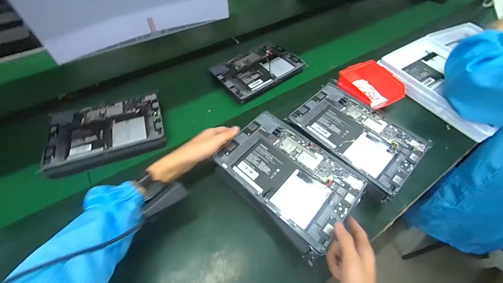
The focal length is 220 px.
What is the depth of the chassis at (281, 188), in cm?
41.4
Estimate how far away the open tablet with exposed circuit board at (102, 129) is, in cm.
51.9
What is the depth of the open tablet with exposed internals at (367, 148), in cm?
47.4
